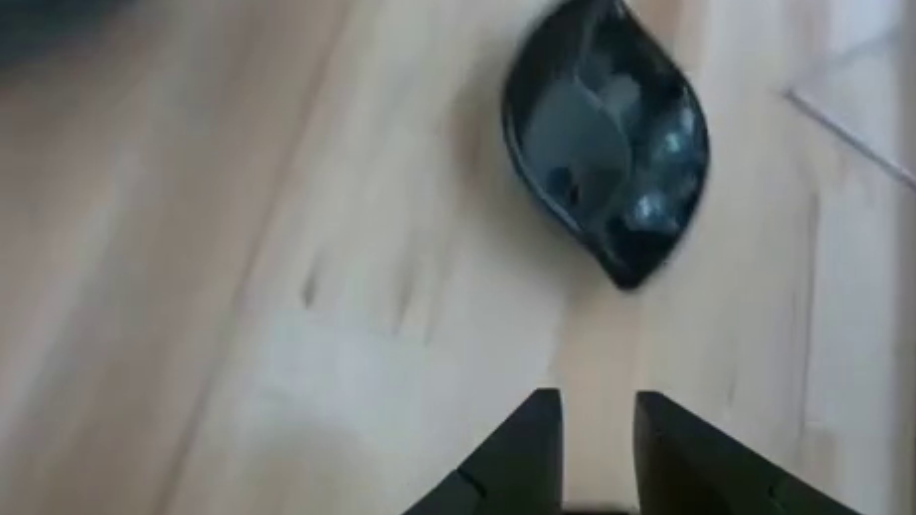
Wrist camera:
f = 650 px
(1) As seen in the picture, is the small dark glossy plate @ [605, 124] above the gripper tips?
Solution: yes
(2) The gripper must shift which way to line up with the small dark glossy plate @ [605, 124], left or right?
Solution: right
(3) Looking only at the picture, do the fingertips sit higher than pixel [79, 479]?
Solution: yes
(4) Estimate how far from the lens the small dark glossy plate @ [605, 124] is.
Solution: 0.225 m
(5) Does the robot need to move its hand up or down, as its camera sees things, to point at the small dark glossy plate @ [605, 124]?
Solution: up
